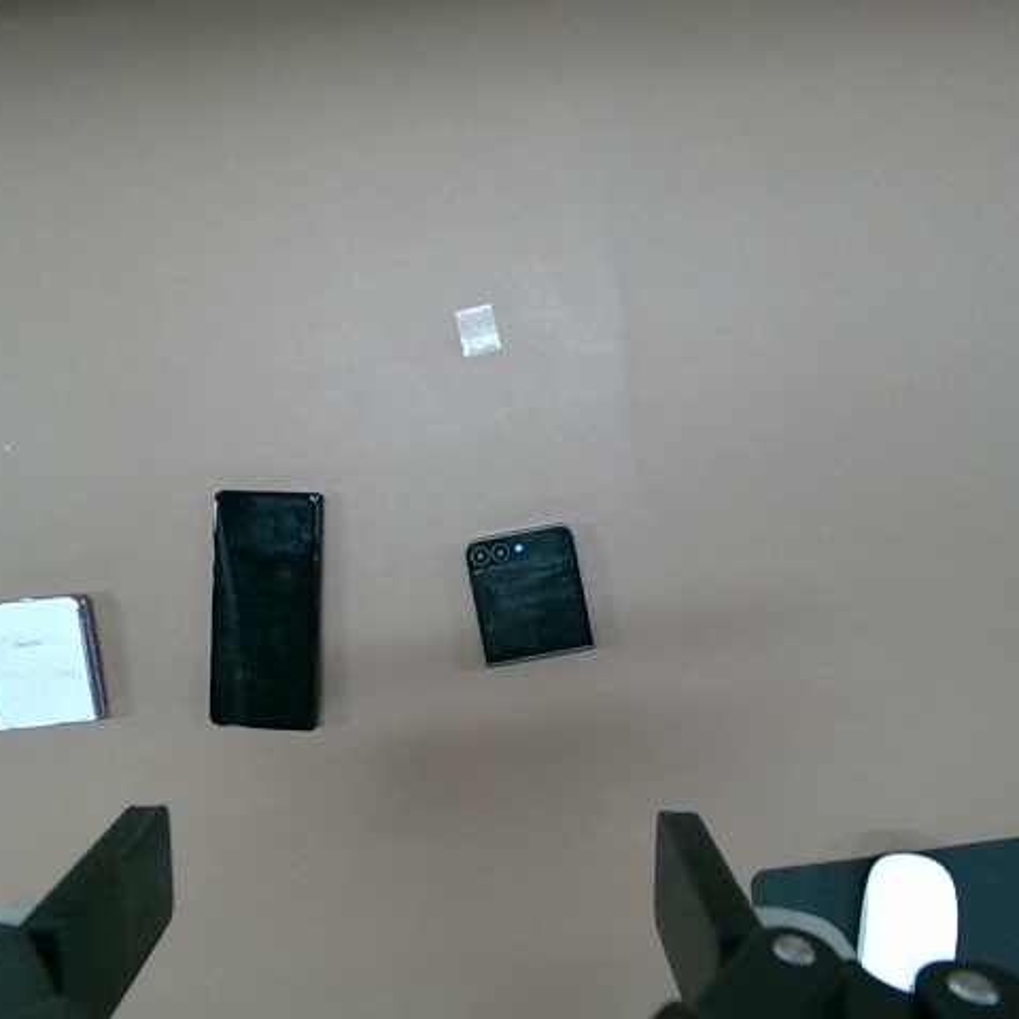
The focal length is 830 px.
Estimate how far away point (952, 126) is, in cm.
50.4
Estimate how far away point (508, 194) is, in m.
0.518
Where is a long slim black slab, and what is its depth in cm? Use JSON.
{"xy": [268, 612], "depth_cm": 54.3}
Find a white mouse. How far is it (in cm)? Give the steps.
Position in the image: (907, 920)
Endpoints: (860, 922), (958, 922)
Size in pixels = 958 - 860 = 98 px
Real size ≈ 6.0 cm
Distance from the camera = focal length · real size / size in pixels = 830 · 6.0 / 98 = 50.8 cm
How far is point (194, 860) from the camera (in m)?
0.562
